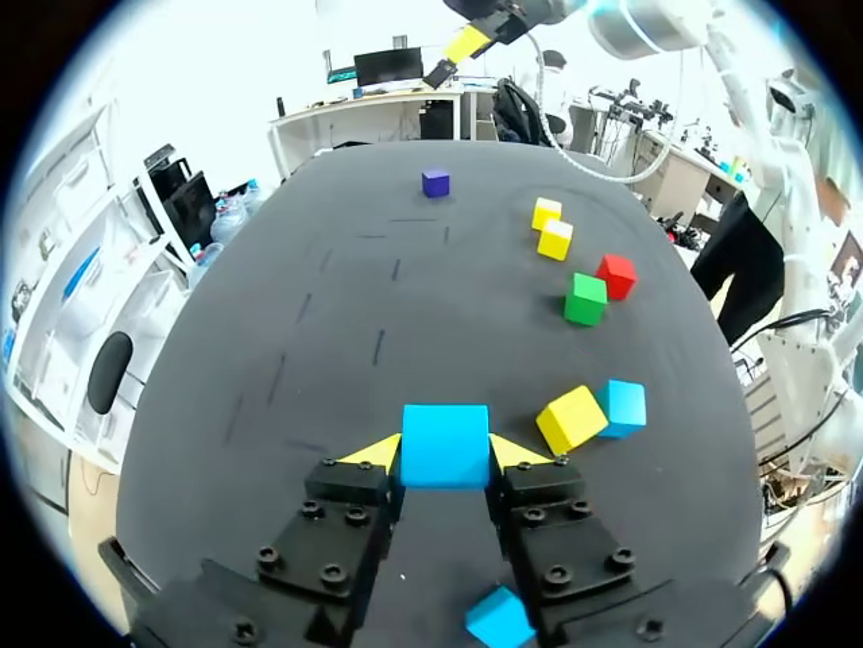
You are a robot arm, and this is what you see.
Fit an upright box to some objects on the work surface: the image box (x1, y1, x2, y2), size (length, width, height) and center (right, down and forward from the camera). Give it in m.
- yellow cube: [537, 386, 608, 455], [0.033, 0.032, 0.032], [0.087, 0.064, 0.158] m
- green cube: [565, 273, 608, 325], [0.033, 0.029, 0.031], [0.130, -0.020, 0.219] m

